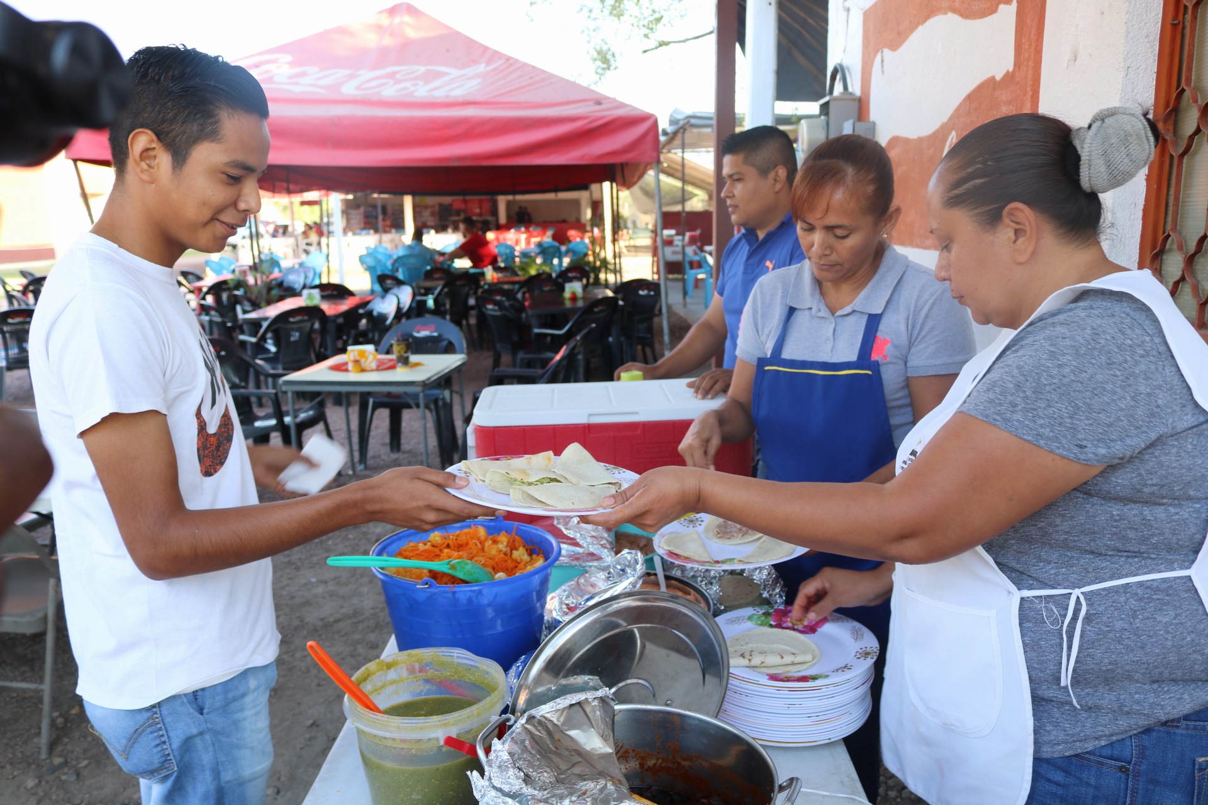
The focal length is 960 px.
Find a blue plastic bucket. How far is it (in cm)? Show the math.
Pixel: (471, 606)
Endpoints: (387, 604), (546, 596)
Span in pixels = √((546 − 387)² + (604 − 596)²) = 159 px
Actual span ≈ 22.1 cm
Distance = focal length × actual span / span in pixels = 960 × 22.1 / 159 = 133.4 cm
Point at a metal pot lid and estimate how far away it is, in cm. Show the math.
Pixel: (632, 653)
Endpoints: (528, 663), (724, 648)
Span in pixels = √((724 − 528)² + (663 − 648)²) = 197 px
Actual span ≈ 25.2 cm
Distance = focal length × actual span / span in pixels = 960 × 25.2 / 197 = 122.8 cm
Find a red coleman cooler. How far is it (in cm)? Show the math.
Pixel: (598, 421)
Endpoints: (475, 414), (750, 443)
Span in pixels = √((750 − 475)² + (443 − 414)²) = 277 px
Actual span ≈ 62.9 cm
Distance = focal length × actual span / span in pixels = 960 × 62.9 / 277 = 218.0 cm
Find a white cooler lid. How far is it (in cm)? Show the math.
Pixel: (589, 402)
Endpoints: (474, 407), (723, 397)
Span in pixels = √((723 − 474)² + (407 − 397)²) = 249 px
Actual span ≈ 58.4 cm
Distance = focal length × actual span / span in pixels = 960 × 58.4 / 249 = 225.2 cm
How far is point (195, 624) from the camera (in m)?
1.359
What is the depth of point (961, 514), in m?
1.133
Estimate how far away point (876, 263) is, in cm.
190.3
